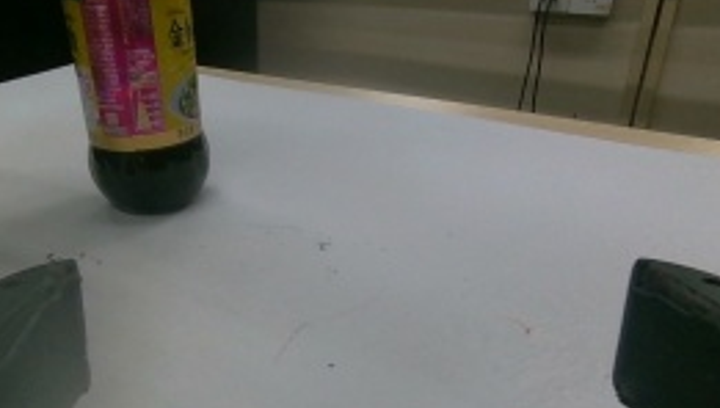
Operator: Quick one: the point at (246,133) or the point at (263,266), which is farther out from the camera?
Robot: My answer is the point at (246,133).
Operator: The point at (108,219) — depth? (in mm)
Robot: 312 mm.
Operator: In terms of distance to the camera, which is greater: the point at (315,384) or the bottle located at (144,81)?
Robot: The bottle located at (144,81) is deeper.
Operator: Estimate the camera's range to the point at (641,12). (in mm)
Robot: About 1396 mm from the camera.
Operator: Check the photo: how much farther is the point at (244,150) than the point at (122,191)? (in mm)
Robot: Roughly 110 mm farther from the camera.
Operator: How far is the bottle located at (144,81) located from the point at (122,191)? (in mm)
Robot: I get 59 mm.
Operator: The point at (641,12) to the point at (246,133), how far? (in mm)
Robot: I'd say 1231 mm.
